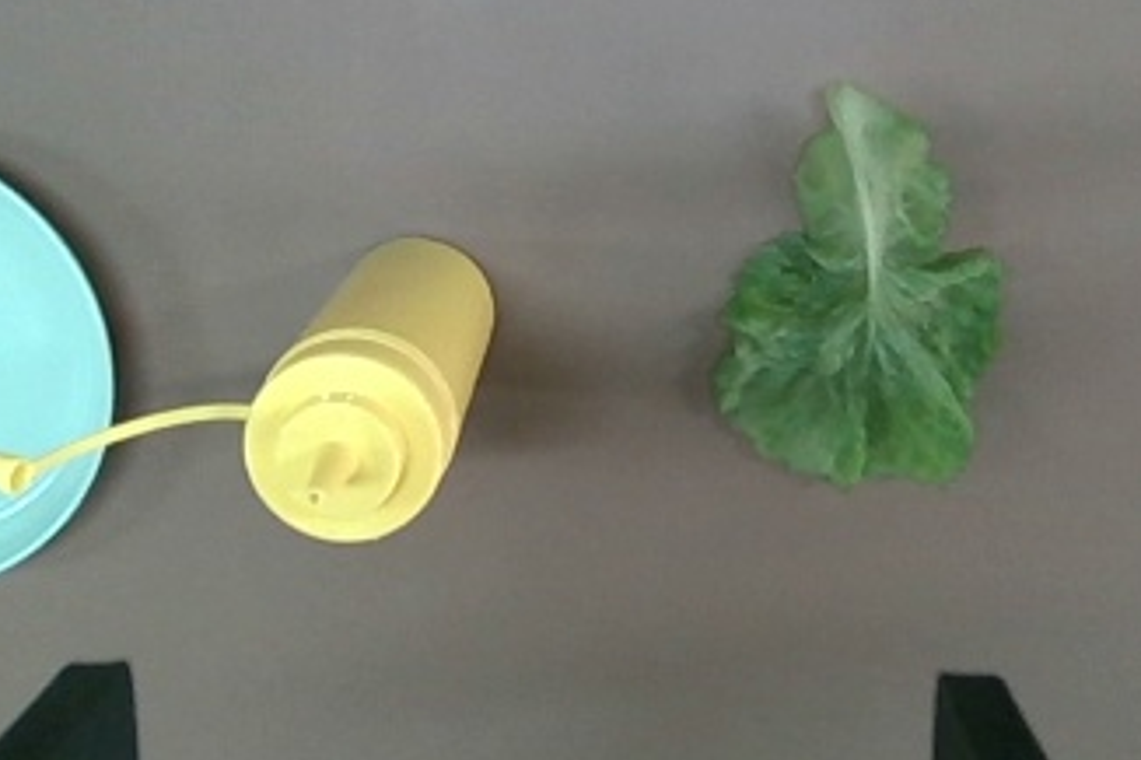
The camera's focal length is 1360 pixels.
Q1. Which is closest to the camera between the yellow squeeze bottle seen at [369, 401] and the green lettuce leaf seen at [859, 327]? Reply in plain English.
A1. The yellow squeeze bottle, by the look of it.

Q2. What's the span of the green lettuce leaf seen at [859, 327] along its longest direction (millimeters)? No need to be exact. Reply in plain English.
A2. Around 157 mm long.

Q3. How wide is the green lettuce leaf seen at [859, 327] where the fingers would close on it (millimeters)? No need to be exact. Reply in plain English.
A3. Roughly 110 mm.

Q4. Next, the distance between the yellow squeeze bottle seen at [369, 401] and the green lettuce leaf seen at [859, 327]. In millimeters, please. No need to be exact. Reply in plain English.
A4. Somewhere around 226 mm.

